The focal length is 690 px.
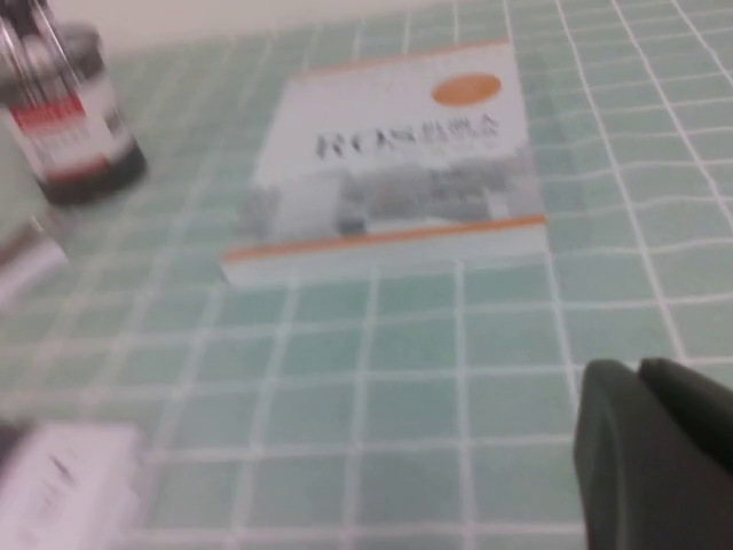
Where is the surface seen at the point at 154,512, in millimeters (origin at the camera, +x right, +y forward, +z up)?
(-87, 300, -99)

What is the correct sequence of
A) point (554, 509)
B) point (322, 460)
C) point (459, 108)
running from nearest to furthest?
point (554, 509) → point (322, 460) → point (459, 108)

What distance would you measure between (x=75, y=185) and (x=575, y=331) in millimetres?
377

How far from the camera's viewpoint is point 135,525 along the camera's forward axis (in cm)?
29.7

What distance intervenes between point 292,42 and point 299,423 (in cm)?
51.6

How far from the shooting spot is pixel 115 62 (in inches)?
30.57

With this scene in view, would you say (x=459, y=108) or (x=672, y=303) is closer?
(x=672, y=303)

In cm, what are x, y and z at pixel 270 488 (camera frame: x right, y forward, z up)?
(-3.7, 29.7, -8.8)

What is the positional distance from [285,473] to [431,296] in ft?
0.41

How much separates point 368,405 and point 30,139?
1.109 ft

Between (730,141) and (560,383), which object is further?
(730,141)

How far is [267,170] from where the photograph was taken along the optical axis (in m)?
0.49

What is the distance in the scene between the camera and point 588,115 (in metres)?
0.49

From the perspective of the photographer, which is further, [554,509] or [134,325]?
[134,325]

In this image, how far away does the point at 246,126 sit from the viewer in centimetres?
58.7

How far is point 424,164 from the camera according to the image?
0.45 meters

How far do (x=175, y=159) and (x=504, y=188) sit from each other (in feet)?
0.92

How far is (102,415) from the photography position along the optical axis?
1.153 feet

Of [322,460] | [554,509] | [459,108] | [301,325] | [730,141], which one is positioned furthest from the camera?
[459,108]

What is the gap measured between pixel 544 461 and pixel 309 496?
0.10 metres

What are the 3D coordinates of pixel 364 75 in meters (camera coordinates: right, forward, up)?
(0.006, 0.589, 0.177)

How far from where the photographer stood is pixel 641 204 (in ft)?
1.31

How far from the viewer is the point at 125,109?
0.67 m
